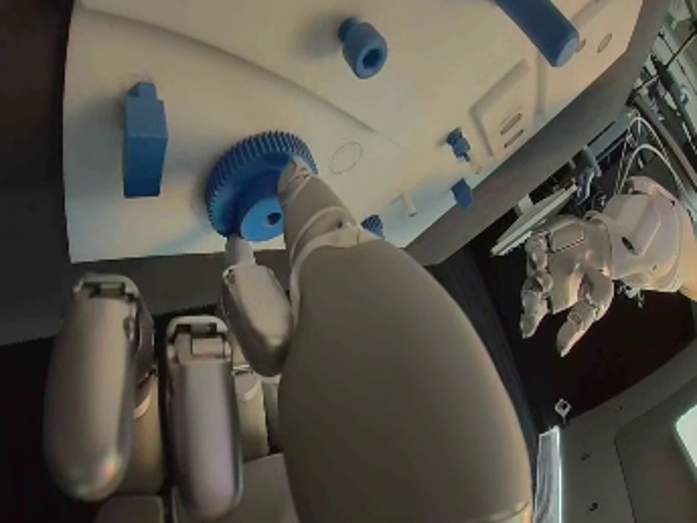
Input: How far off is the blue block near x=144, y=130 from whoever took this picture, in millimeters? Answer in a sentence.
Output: Relative to the camera, the blue block near x=144, y=130 sits at a depth of 63 mm.
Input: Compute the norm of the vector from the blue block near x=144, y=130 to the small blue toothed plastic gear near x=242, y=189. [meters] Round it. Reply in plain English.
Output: Straight-line distance, the blue block near x=144, y=130 to the small blue toothed plastic gear near x=242, y=189: 0.06 m.
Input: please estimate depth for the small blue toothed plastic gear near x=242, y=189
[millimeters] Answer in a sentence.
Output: The camera is separated from the small blue toothed plastic gear near x=242, y=189 by 124 mm.
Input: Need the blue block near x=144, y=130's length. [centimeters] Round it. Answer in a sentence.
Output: The overall length of the blue block near x=144, y=130 works out to 3 cm.
